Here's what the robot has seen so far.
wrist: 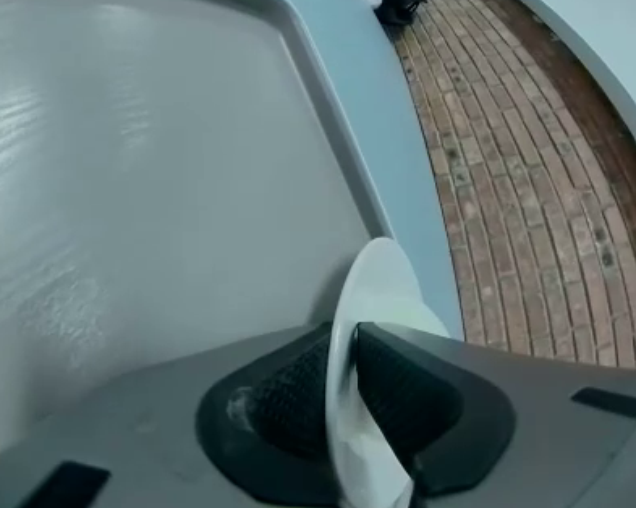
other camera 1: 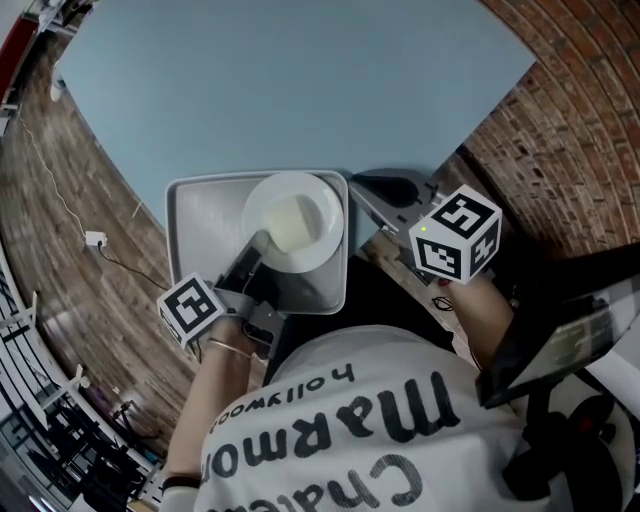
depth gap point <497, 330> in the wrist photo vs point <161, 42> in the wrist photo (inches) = 20.1
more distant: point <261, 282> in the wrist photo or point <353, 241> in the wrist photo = point <353, 241> in the wrist photo
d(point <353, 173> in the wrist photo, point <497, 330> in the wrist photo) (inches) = 26.7
